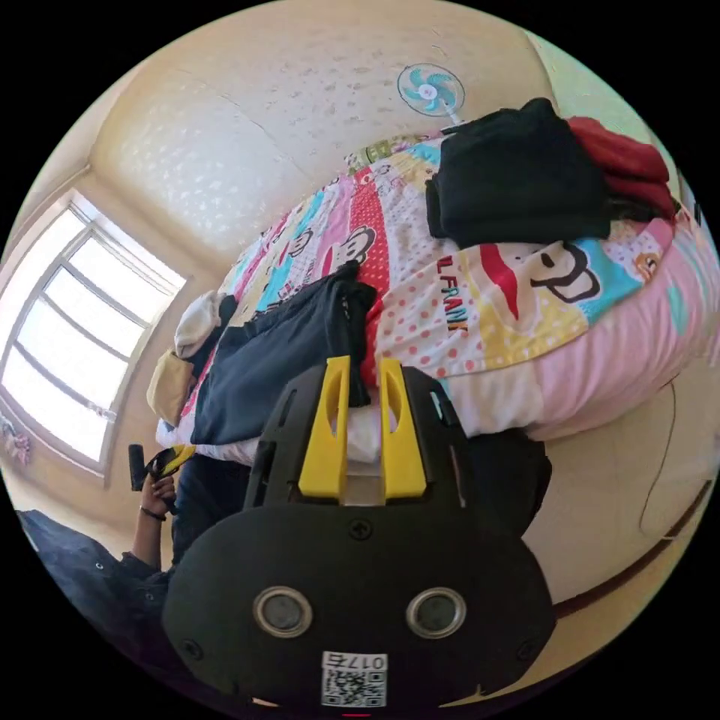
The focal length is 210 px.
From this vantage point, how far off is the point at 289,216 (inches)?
Its depth is about 58.4 in.
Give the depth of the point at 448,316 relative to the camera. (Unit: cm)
The camera is 25.3 cm from the point at 448,316.
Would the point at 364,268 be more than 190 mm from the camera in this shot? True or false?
true
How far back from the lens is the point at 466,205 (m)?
I'd estimate 0.241 m.
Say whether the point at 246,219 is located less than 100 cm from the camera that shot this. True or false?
false
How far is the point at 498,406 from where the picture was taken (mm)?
Around 204 mm.
